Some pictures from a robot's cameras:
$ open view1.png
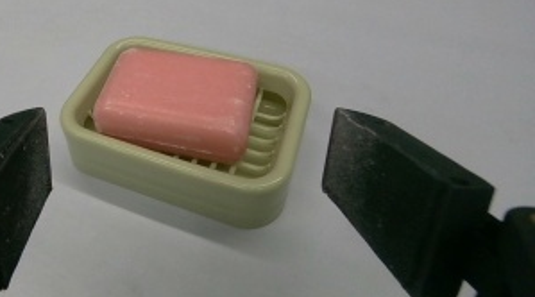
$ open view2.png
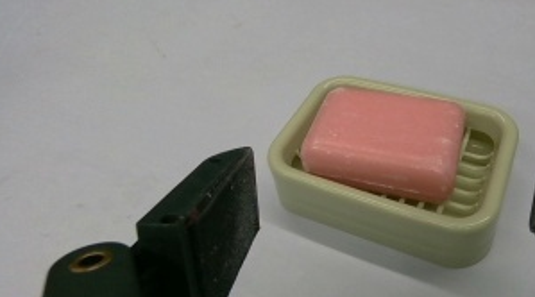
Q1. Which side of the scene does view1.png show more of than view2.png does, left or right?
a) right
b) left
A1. a) right

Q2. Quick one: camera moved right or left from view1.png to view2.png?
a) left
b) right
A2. a) left

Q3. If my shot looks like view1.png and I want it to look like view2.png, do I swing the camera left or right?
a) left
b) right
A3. a) left

